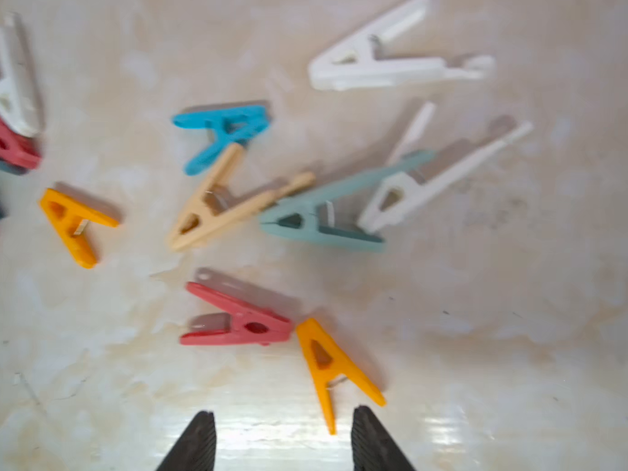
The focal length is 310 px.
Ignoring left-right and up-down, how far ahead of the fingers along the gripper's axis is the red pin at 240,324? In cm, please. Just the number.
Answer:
5.8
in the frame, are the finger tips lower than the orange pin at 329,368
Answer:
Yep
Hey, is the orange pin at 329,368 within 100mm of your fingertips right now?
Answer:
Yep
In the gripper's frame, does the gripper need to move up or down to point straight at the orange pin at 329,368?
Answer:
down
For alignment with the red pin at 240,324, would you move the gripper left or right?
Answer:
left
